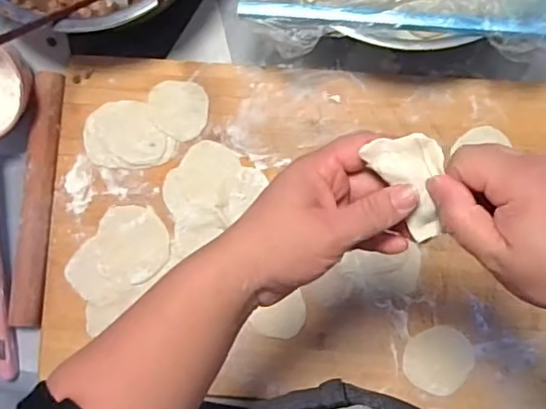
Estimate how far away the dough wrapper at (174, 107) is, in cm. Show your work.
Opposite edges: (147, 102), (209, 102)
Physical size ≈ 6.6 cm
Size in the image = 209 - 147 = 62 px
Focal length ≈ 560 px
Distance from the camera = focal length · physical size / size in the image = 560 · 6.6 / 62 = 59.6 cm
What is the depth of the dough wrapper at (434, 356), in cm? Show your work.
Opposite edges: (401, 360), (475, 359)
Physical size ≈ 7.6 cm
Size in the image = √((475 - 401)² + (360 - 359)²) = 74 px
Distance from the camera = focal length · physical size / size in the image = 560 · 7.6 / 74 = 57.5 cm
